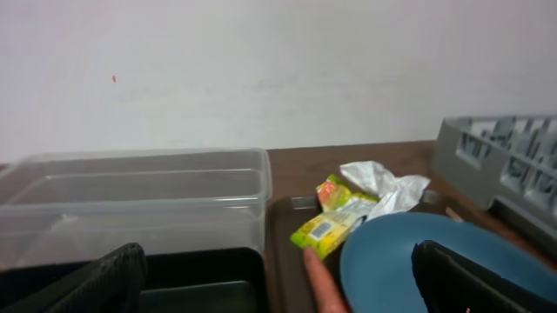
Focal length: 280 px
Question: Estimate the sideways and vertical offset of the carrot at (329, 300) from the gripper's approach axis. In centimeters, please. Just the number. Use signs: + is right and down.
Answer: 4.6, 16.3

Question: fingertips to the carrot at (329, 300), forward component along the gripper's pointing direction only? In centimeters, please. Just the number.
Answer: 10.6

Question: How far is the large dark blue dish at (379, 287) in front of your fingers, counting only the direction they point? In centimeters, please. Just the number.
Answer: 13.8

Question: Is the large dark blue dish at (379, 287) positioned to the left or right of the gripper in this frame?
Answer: right

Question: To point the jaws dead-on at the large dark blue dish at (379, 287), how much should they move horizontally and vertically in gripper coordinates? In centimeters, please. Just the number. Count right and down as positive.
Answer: 10.7, 18.6

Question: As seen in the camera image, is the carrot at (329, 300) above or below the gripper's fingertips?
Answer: below

